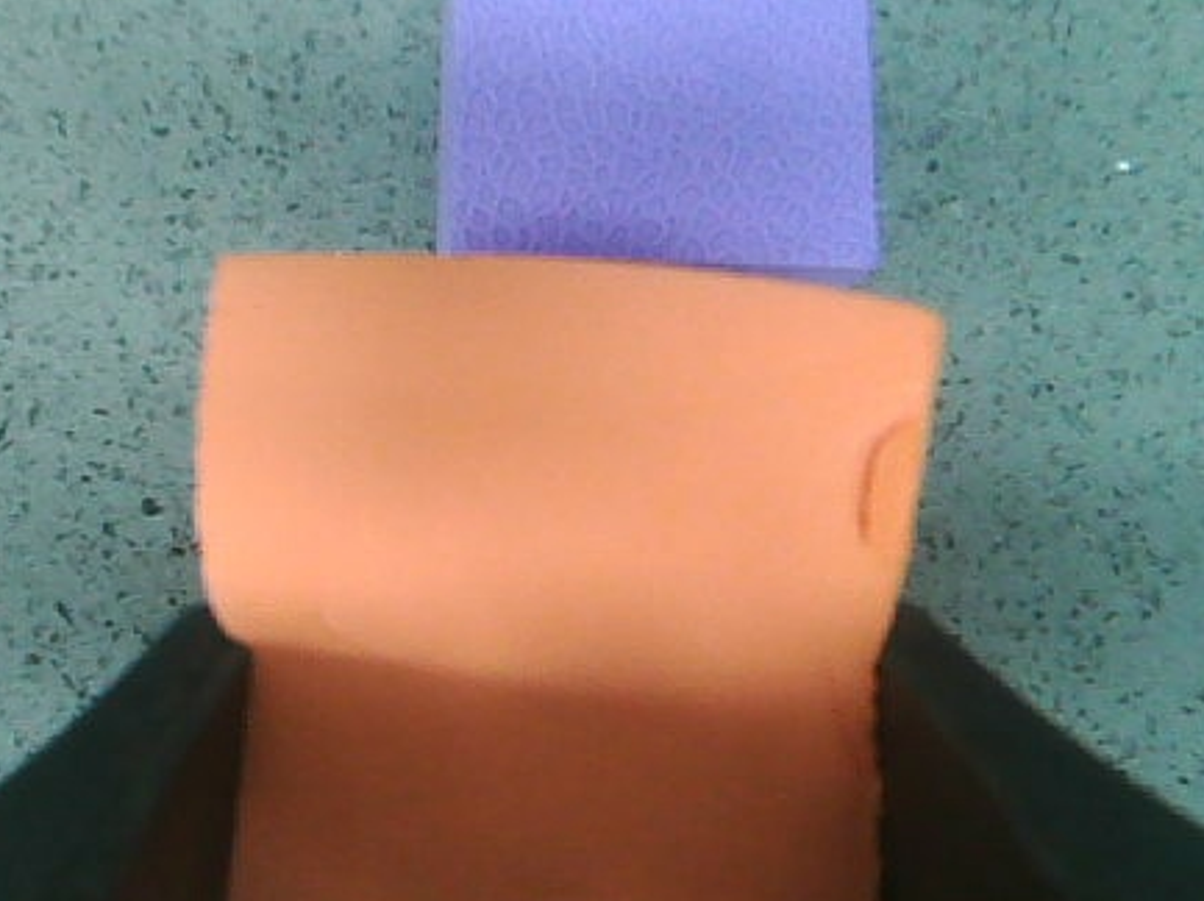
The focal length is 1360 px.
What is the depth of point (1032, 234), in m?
0.258
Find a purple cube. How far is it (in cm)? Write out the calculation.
Position in the image: (657, 40)
Endpoints: (446, 51), (868, 79)
Apparent span = √((868 - 446)² + (79 - 51)²) = 423 px
True span ≈ 6.0 cm
Depth = focal length × true span / apparent span = 1360 × 6.0 / 423 = 19.3 cm
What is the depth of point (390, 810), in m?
0.106
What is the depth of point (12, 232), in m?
0.238
